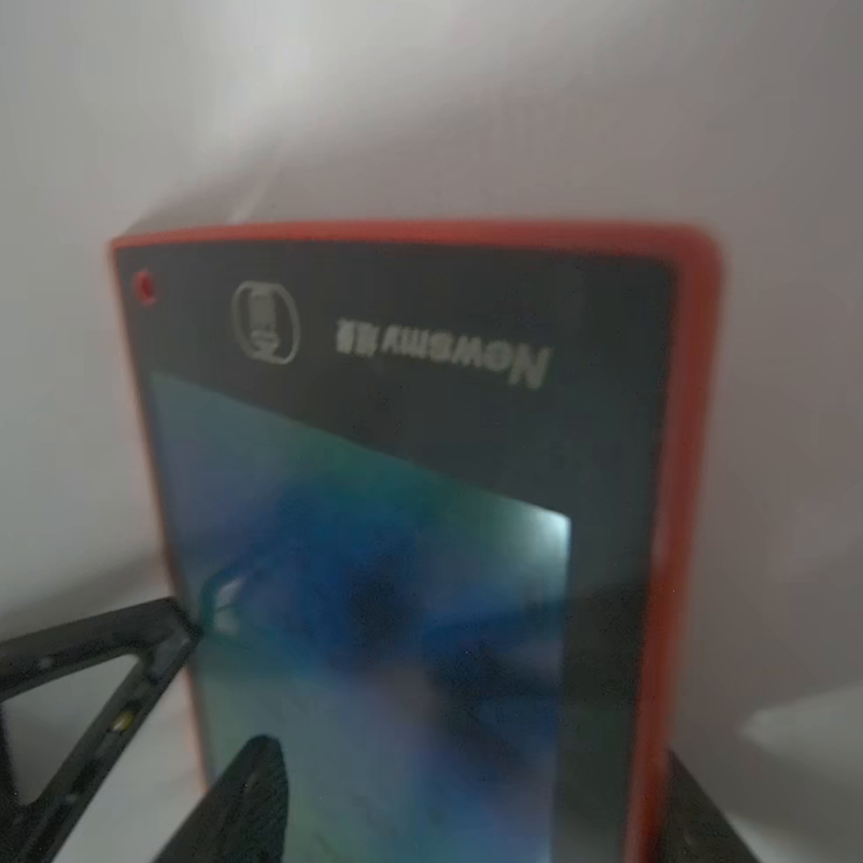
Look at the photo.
Compared with the fingertips, the tablet sits off to the side by 4 mm to the right.
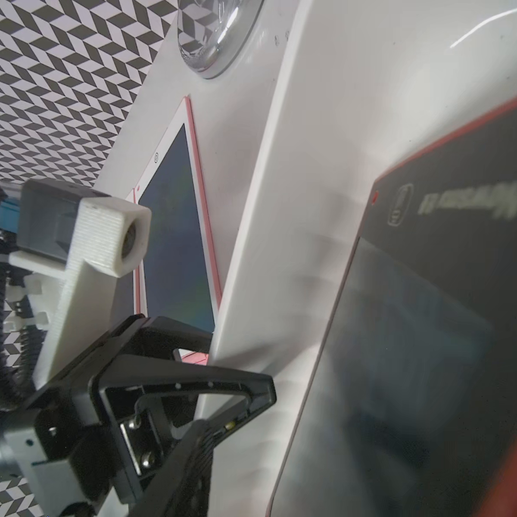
Compared with the fingertips, the tablet at 178,291 sits off to the side by 73 mm to the left.
